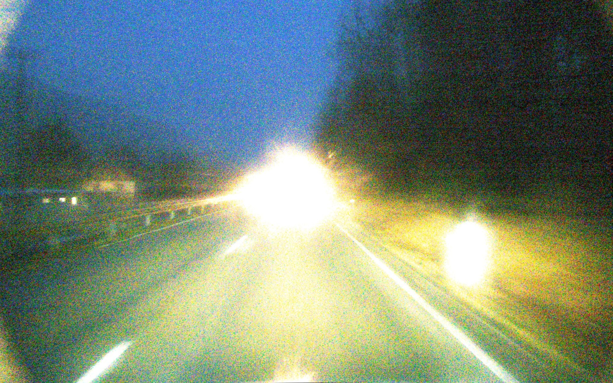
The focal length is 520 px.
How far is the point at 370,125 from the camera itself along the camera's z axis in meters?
43.5

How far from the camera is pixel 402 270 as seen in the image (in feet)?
32.2

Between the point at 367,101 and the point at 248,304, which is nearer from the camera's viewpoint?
the point at 248,304

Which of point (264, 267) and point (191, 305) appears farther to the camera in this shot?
point (264, 267)

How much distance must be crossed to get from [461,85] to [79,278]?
53.5 ft

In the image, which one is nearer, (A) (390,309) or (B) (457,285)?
(A) (390,309)

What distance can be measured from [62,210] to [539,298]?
71.6 meters

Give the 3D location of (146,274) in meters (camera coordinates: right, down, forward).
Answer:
(-2.94, 1.46, 9.19)

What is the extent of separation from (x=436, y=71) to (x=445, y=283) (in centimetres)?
1654

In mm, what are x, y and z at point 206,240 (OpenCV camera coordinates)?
(-3146, 1471, 15360)

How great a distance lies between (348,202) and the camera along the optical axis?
132 ft

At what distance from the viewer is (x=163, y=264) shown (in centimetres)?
1034

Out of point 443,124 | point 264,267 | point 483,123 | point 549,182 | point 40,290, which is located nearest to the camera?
point 40,290

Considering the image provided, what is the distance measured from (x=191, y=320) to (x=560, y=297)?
466 cm

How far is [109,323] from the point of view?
226 inches

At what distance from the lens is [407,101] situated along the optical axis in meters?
30.7

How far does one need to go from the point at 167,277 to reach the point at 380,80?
20.9 m

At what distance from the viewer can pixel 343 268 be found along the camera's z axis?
997cm

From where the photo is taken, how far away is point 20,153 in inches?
790

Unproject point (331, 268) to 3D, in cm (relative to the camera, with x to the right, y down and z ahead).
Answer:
(39, 150, 1013)

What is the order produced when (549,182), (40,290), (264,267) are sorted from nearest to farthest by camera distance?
1. (40,290)
2. (264,267)
3. (549,182)

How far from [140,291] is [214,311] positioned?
1.74m

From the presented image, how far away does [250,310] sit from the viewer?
6.51m
